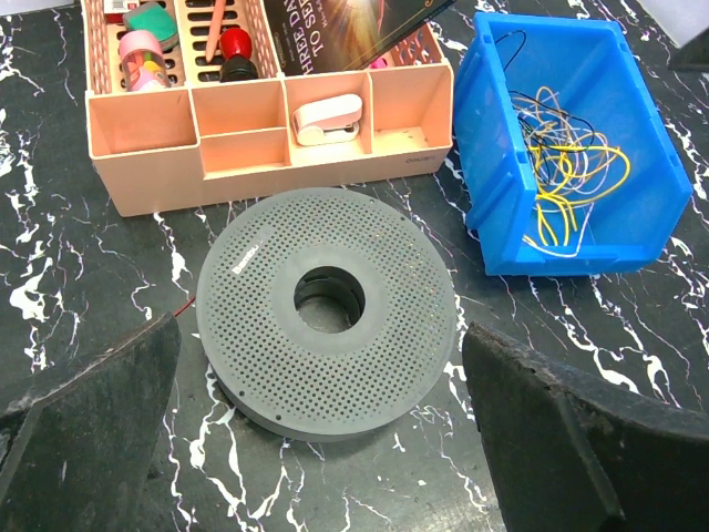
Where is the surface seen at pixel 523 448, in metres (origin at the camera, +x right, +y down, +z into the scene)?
(0.037, 0.040, 0.106)

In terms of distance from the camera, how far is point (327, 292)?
0.421 metres

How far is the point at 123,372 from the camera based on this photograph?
0.349ft

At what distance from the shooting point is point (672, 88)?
0.643 m

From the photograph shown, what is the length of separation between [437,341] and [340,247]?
10.4 cm

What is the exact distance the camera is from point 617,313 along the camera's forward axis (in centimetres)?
48.4

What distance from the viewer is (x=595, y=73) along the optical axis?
51.0 centimetres

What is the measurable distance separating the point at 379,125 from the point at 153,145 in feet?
0.760

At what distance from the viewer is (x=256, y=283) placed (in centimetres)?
35.8

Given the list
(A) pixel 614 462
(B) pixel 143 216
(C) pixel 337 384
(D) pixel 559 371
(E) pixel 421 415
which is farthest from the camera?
(B) pixel 143 216

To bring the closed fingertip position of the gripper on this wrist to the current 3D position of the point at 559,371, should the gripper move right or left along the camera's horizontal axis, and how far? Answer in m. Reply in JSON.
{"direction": "right", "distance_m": 0.054}

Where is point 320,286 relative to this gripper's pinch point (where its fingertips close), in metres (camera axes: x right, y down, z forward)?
(-0.018, -0.002, 0.261)

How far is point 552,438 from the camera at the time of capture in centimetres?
9.2

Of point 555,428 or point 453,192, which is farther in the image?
point 453,192

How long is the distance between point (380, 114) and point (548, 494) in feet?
1.483

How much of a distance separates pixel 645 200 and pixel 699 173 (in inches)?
8.04

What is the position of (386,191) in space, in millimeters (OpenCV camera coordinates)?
(32, -77, 496)

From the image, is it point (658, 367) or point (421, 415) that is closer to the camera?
point (421, 415)

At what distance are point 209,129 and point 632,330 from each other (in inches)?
17.62

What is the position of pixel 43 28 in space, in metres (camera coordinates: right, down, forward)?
(-0.345, -0.264, 0.508)

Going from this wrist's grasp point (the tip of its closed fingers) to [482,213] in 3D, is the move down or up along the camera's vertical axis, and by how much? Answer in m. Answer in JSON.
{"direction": "up", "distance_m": 0.068}

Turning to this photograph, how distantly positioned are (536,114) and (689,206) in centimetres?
20.2

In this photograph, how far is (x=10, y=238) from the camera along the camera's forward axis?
40.4 centimetres

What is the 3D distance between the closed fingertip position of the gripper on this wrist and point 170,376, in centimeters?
4.7

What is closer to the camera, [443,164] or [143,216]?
[143,216]

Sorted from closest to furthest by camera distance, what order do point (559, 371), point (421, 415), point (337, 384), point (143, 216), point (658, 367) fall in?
1. point (559, 371)
2. point (337, 384)
3. point (421, 415)
4. point (143, 216)
5. point (658, 367)

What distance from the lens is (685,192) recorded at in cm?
41.2
